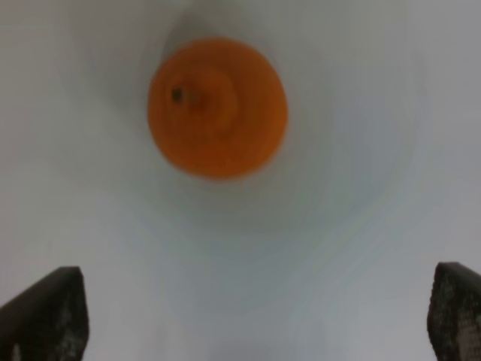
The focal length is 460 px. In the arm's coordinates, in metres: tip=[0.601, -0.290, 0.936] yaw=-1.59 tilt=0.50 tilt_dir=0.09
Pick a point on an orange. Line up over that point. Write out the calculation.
Orange: at (218, 101)
Going straight down, the gripper lands at: (251, 255)
Error right in the picture ≈ -0.018 m
Error up in the picture ≈ 0.082 m
Picture right, in the arm's axes = (cos(yaw), sin(yaw)) = (cos(-1.59), sin(-1.59)) = (-0.019, -1.000)
Picture up, in the arm's axes = (-sin(yaw), cos(yaw)) = (1.000, -0.019)
Move = error right · picture right + error up · picture up = -0.018 · (-0.019, -1.000) + 0.082 · (1.000, -0.019) = (0.082, 0.016) m
New position = tip + move = (0.601, -0.290) + (0.082, 0.016) = (0.683, -0.274) m
Distance to move = √(0.082² + 0.016²) = 0.084 m
Lined up before the move (within 0.02 m)? 0.084 ≥ 0.02, so no
